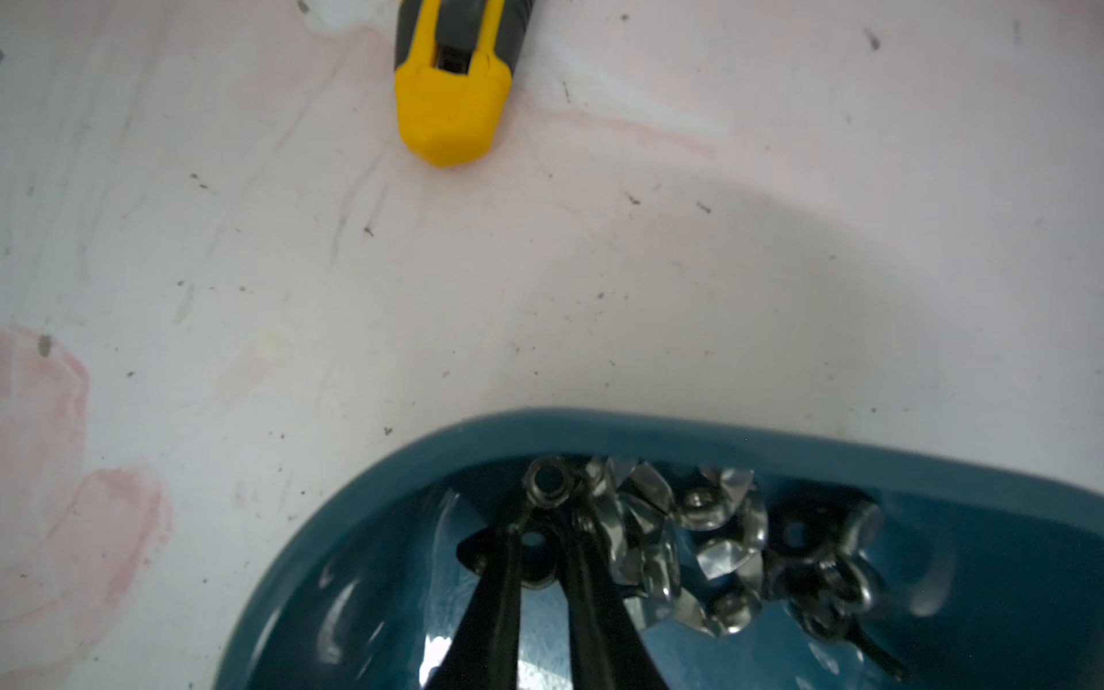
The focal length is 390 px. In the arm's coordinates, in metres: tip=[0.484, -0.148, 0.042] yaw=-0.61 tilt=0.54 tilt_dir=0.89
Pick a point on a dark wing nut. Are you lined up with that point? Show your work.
Dark wing nut: at (533, 553)
Going straight down, the gripper lands at: (544, 537)
Gap right in the picture ≈ -0.002 m
Gap up in the picture ≈ -0.004 m
Picture right, in the arm's axes = (cos(yaw), sin(yaw)) = (cos(-0.61), sin(-0.61)) = (0.820, -0.573)
Picture up, in the arm's axes = (-sin(yaw), cos(yaw)) = (0.573, 0.820)
Move = gap right × picture right + gap up × picture up = -0.002 × (0.820, -0.573) + (-0.004) × (0.573, 0.820) = (-0.004, -0.002) m
Goal = tip + move = (0.484, -0.148) + (-0.004, -0.002) = (0.480, -0.150) m
Length of the move = √((-0.004)² + (-0.002)²) = 0.004 m
Lined up (within 0.02 m)? 0.004 < 0.02, so yes
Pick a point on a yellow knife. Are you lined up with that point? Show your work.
Yellow knife: at (452, 89)
Going straight down, the gripper lands at: (544, 537)
Gap right in the picture ≈ -0.024 m
Gap up in the picture ≈ 0.114 m
Picture right, in the arm's axes = (cos(yaw), sin(yaw)) = (cos(-0.61), sin(-0.61)) = (0.820, -0.573)
Picture up, in the arm's axes = (-sin(yaw), cos(yaw)) = (0.573, 0.820)
Move = gap right × picture right + gap up × picture up = -0.024 × (0.820, -0.573) + 0.114 × (0.573, 0.820) = (0.046, 0.107) m
Goal = tip + move = (0.484, -0.148) + (0.046, 0.107) = (0.530, -0.041) m
Length of the move = √(0.046² + 0.107²) = 0.116 m
Lined up (within 0.02 m)? 0.116 ≥ 0.02, so no
